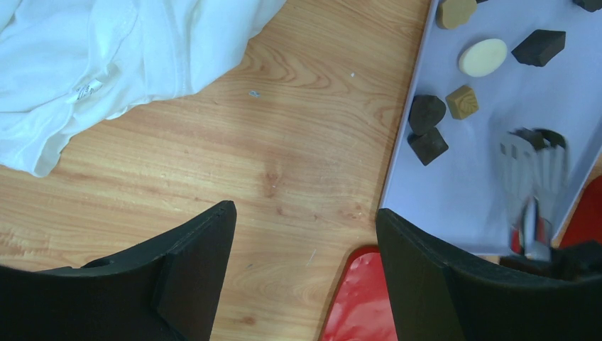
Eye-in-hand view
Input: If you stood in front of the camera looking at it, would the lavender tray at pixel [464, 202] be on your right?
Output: No.
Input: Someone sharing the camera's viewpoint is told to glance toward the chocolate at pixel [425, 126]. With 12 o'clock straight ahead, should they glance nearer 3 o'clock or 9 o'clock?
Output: 3 o'clock.
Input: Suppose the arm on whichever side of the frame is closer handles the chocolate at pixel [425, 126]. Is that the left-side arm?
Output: No.
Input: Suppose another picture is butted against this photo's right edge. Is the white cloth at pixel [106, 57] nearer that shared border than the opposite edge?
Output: No.
